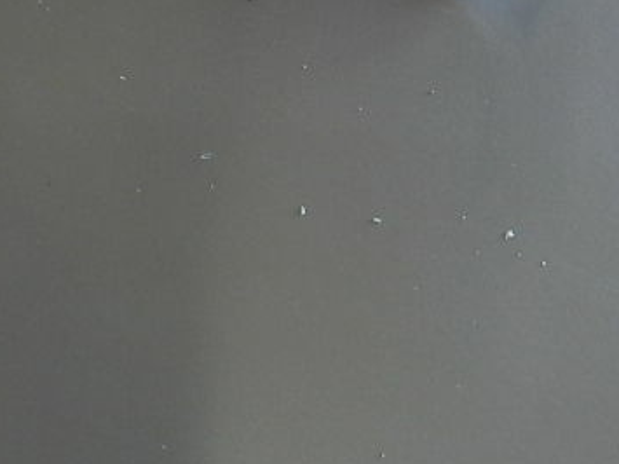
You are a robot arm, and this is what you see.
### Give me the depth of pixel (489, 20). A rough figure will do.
~12 inches

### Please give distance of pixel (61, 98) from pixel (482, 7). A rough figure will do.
~6 inches

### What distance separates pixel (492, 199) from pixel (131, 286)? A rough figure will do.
~6 inches

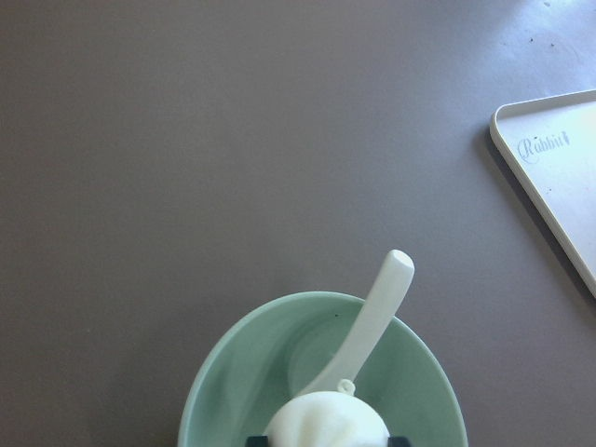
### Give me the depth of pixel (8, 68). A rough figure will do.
~11 inches

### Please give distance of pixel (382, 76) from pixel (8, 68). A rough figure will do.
~11 inches

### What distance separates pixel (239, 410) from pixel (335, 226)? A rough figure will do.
~5 inches

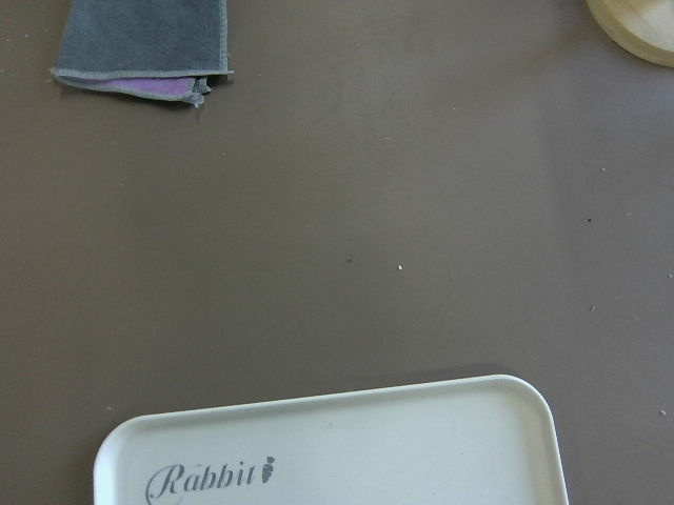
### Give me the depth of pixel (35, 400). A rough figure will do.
~13 inches

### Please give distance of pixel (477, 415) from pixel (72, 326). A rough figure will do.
~12 inches

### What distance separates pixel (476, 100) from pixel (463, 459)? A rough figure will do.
~11 inches

